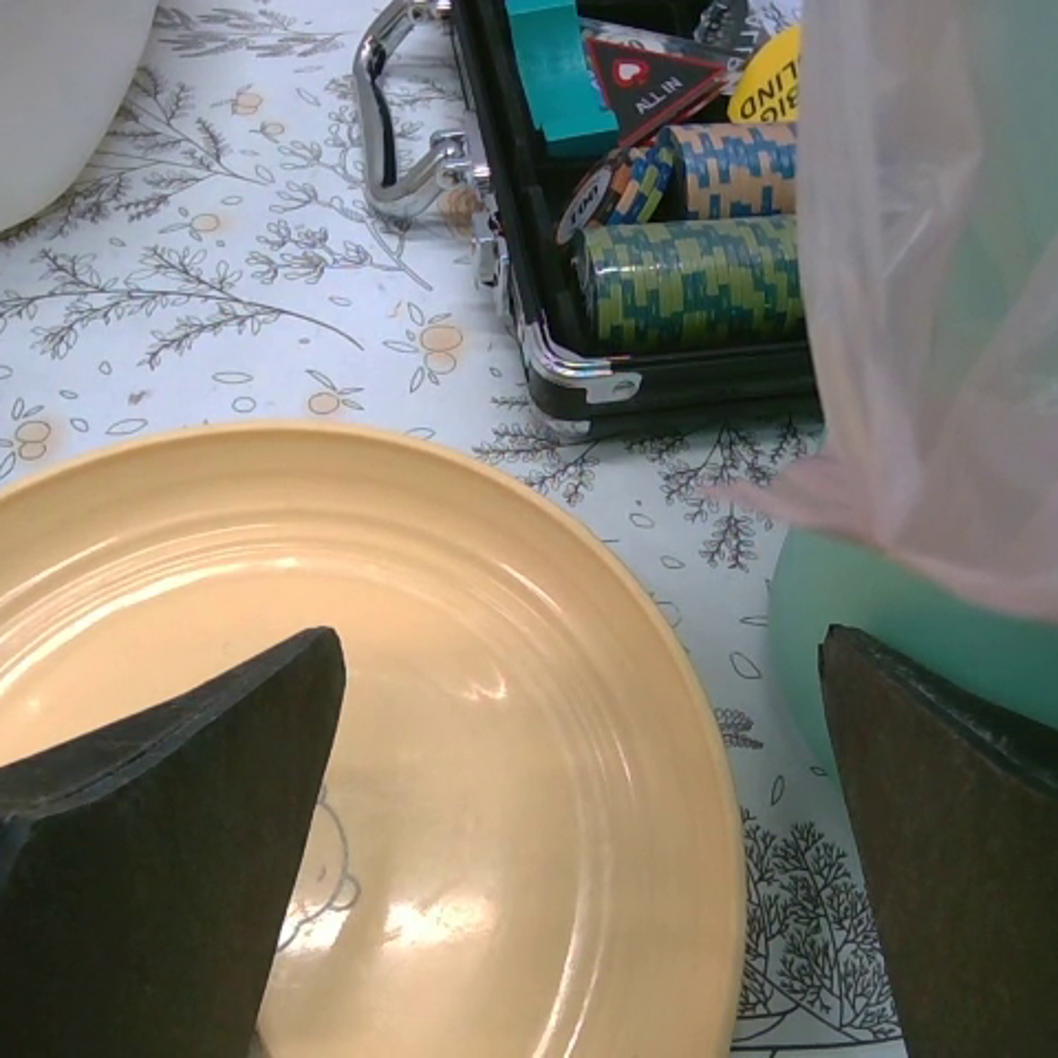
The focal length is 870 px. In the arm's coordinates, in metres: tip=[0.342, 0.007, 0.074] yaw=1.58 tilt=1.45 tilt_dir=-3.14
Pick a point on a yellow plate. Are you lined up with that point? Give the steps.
Yellow plate: pixel (521, 887)
Going straight down, the gripper lands at: (559, 756)
Offset right in the picture ≈ -0.007 m
Offset up in the picture ≈ -0.028 m
Picture right, in the arm's axes = (cos(yaw), sin(yaw)) = (cos(1.58), sin(1.58)) = (-0.009, 1.000)
Picture up, in the arm's axes = (-sin(yaw), cos(yaw)) = (-1.000, -0.009)
Move = offset right × picture right + offset up × picture up = -0.007 × (-0.009, 1.000) + (-0.028) × (-1.000, -0.009) = (0.028, -0.007) m
Target = tip + move = (0.342, 0.007) + (0.028, -0.007) = (0.370, 0.000) m
Distance to move = √(0.028² + (-0.007)²) = 0.029 m
Lined up (within 0.02 m)? 0.029 ≥ 0.02, so no
